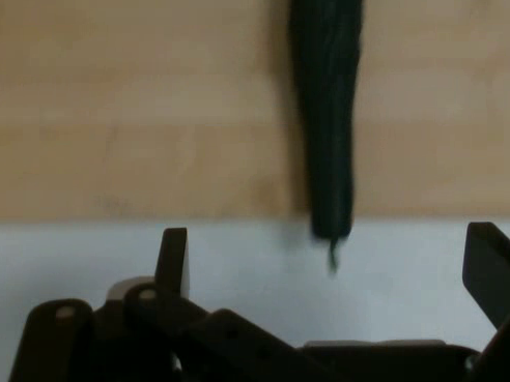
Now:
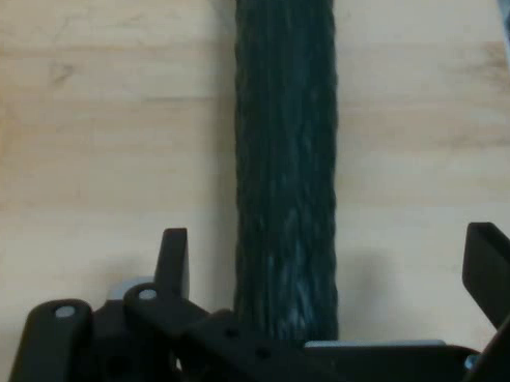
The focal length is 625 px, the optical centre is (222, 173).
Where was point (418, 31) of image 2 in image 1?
out of view
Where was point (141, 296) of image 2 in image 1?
on the gripper
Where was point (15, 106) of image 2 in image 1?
out of view
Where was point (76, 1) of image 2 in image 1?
out of view
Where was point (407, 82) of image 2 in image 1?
out of view
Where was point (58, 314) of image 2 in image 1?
on the gripper
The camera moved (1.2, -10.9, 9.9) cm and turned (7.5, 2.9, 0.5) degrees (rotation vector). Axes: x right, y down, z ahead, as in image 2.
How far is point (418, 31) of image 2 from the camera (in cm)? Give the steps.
In image 1: out of view, so can't triangulate
Depth by eye ~ 27.8 cm
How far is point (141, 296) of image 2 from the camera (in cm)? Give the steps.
In image 1: it moves with the camera, so can't triangulate
Depth by eye ~ 13.7 cm
